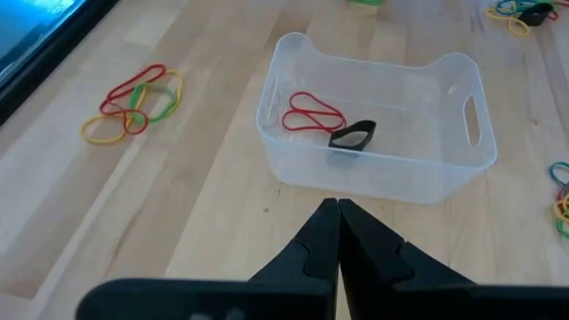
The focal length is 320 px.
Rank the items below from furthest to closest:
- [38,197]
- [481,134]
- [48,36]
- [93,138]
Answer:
[48,36] → [93,138] → [38,197] → [481,134]

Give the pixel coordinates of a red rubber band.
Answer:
(312, 114)

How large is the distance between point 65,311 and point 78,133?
0.182 m

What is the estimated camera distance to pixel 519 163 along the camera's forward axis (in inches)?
13.19

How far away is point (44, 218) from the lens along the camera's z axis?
0.301m

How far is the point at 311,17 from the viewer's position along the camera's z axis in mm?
468

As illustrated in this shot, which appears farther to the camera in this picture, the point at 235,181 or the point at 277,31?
the point at 277,31

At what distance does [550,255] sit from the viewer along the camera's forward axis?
0.923 ft

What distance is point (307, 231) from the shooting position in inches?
3.09

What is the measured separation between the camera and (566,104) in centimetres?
38.3

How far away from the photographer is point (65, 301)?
0.861 feet

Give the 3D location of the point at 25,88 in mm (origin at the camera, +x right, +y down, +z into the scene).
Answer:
(-299, -83, 380)

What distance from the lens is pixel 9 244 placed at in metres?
0.287

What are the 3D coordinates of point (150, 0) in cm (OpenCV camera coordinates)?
(-20.1, -24.0, 48.8)

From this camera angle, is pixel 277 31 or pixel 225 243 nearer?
pixel 225 243

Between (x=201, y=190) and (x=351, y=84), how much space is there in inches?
7.93

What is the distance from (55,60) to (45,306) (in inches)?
11.71

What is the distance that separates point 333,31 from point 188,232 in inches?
13.07
